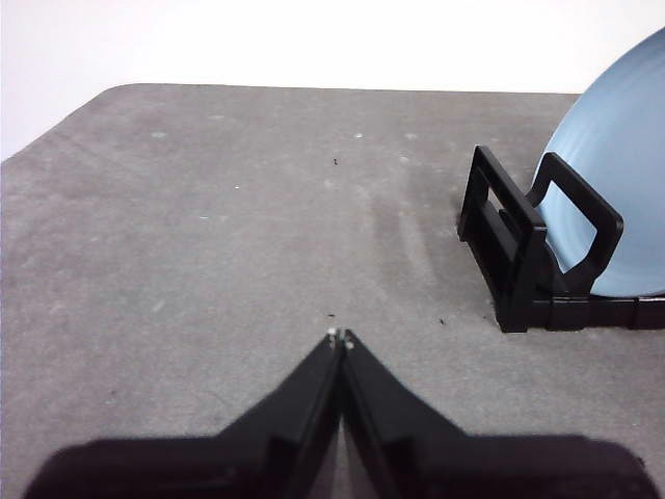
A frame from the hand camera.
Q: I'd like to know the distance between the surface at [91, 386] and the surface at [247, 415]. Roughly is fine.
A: Roughly 214 millimetres.
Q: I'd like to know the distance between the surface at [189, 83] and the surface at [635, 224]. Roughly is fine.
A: Roughly 660 millimetres.
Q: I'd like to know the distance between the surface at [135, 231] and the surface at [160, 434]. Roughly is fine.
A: Roughly 200 millimetres.
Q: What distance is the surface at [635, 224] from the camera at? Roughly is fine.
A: Roughly 329 millimetres.
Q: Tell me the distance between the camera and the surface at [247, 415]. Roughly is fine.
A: Roughly 86 millimetres.
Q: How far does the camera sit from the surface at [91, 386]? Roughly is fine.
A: Roughly 259 millimetres.
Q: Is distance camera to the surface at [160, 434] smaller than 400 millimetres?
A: Yes.
